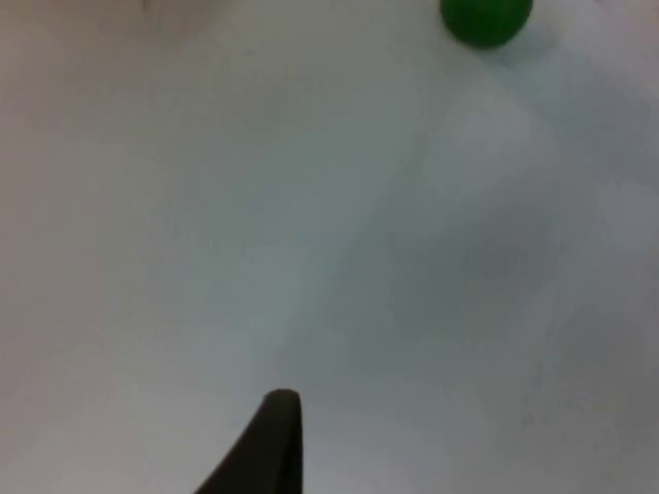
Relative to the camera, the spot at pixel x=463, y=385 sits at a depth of 27.3 cm.
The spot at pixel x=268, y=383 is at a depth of 27.3 cm.
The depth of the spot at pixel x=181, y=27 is 31.9 cm.
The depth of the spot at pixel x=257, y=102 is 30.9 cm.
